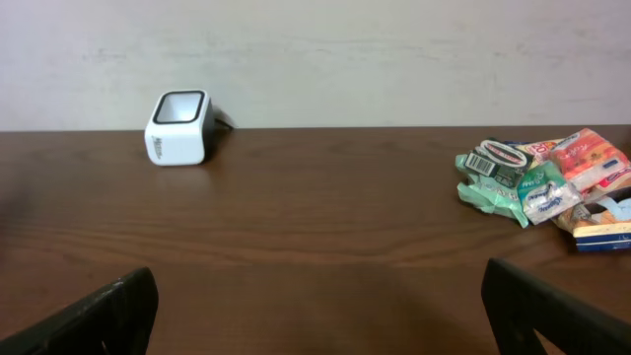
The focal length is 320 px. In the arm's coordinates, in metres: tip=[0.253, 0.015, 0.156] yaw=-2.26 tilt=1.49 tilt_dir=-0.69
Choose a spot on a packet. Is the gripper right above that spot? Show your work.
Packet: at (548, 195)
Spot straight below the gripper: below the picture
Gap right in the picture ≈ 0.258 m
Gap up in the picture ≈ 0.232 m
Picture right, in the arm's axes = (cos(yaw), sin(yaw)) = (cos(-2.26), sin(-2.26)) = (-0.636, -0.772)
Picture up, in the arm's axes = (-sin(yaw), cos(yaw)) = (0.772, -0.636)
Move = gap right · picture right + gap up · picture up = 0.258 · (-0.636, -0.772) + 0.232 · (0.772, -0.636) = (0.015, -0.347) m
New position = tip + move = (0.253, 0.015) + (0.015, -0.347) = (0.268, -0.332) m
Distance to move = √(0.015² + (-0.347)²) = 0.347 m
Lined up (within 0.02 m)? 0.347 ≥ 0.02, so no
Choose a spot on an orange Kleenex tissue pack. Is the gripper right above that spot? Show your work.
Orange Kleenex tissue pack: at (588, 159)
Spot straight below the gripper: below the picture
Gap right in the picture ≈ 0.306 m
Gap up in the picture ≈ 0.255 m
Picture right, in the arm's axes = (cos(yaw), sin(yaw)) = (cos(-2.26), sin(-2.26)) = (-0.636, -0.772)
Picture up, in the arm's axes = (-sin(yaw), cos(yaw)) = (0.772, -0.636)
Move = gap right · picture right + gap up · picture up = 0.306 · (-0.636, -0.772) + 0.255 · (0.772, -0.636) = (0.002, -0.398) m
New position = tip + move = (0.253, 0.015) + (0.002, -0.398) = (0.255, -0.383) m
Distance to move = √(0.002² + (-0.398)²) = 0.398 m
Lined up (within 0.02 m)? 0.398 ≥ 0.02, so no
